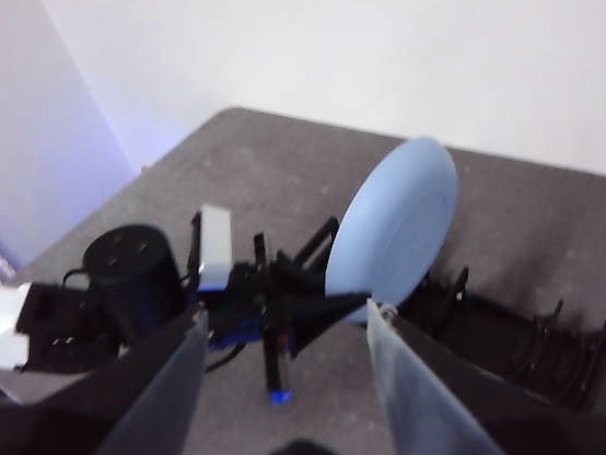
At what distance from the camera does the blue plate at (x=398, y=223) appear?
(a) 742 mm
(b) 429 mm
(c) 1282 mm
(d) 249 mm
b
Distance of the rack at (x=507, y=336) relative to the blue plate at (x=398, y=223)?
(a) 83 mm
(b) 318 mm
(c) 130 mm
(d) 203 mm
b
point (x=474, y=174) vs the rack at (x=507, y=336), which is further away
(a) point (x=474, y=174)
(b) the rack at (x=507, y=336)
a
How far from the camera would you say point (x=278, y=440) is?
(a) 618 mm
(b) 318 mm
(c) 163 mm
a
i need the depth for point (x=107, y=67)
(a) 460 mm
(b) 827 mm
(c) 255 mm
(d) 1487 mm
d
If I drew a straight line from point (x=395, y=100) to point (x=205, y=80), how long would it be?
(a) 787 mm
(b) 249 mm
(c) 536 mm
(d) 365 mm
c
